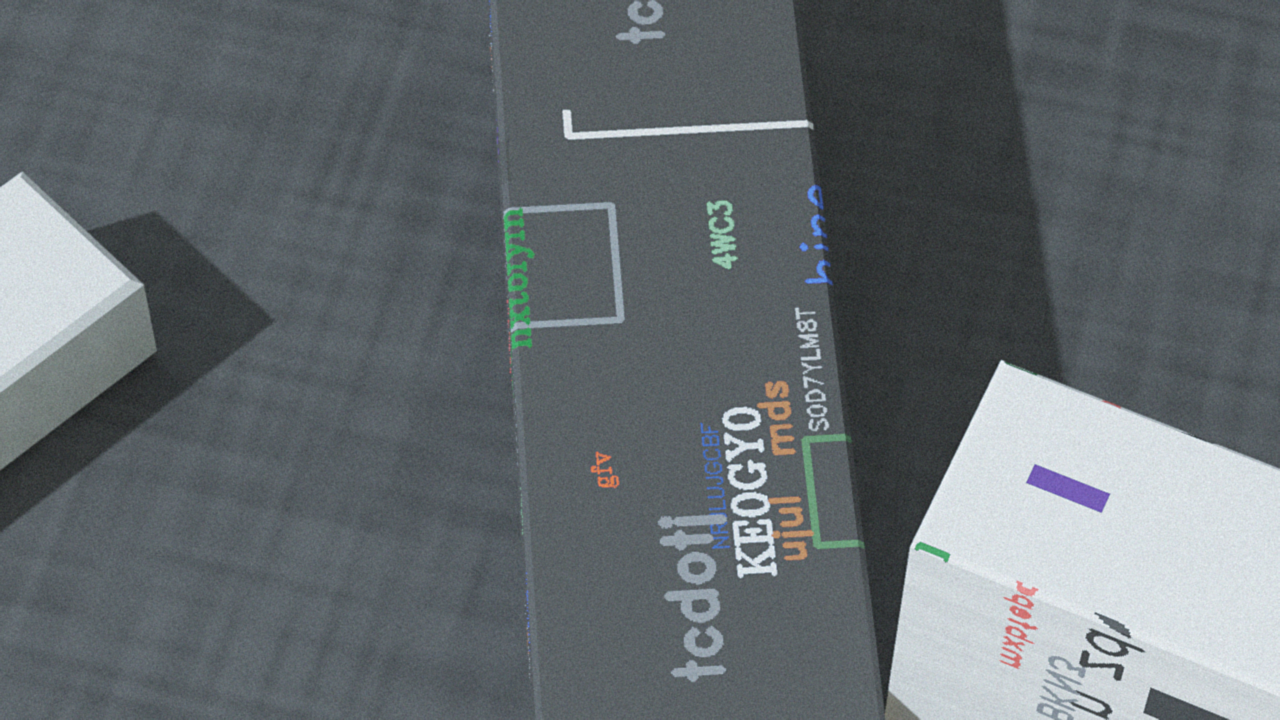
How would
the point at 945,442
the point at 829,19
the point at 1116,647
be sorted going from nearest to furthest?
the point at 1116,647, the point at 945,442, the point at 829,19

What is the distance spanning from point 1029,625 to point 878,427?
0.298 feet

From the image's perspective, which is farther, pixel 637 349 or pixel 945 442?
pixel 945 442

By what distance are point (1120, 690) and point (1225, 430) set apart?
3.69 inches

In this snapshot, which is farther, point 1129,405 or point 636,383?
point 1129,405

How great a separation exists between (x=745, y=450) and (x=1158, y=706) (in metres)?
0.068

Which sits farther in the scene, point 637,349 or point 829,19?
point 829,19

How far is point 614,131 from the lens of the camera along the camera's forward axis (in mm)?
466

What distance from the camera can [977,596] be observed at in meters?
0.396

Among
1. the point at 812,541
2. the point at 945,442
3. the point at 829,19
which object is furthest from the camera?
the point at 829,19

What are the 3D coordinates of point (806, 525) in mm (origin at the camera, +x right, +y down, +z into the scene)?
(21, 21, 434)

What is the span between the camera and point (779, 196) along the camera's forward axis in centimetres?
46.0

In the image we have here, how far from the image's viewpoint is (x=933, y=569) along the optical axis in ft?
1.298

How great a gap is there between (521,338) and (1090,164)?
104 millimetres

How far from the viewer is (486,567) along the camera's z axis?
47.2cm

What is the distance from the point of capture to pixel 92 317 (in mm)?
471

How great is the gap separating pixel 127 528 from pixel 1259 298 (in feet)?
0.531

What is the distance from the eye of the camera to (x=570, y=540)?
0.432 meters

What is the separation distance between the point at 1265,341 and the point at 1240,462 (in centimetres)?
9.6

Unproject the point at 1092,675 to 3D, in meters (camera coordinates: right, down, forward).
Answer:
(0.052, 0.036, 0.399)

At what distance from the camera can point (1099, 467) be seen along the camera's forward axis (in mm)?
399

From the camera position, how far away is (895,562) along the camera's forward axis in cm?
47.3

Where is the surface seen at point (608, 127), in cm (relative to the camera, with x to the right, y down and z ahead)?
(-0.4, -3.1, 46.6)
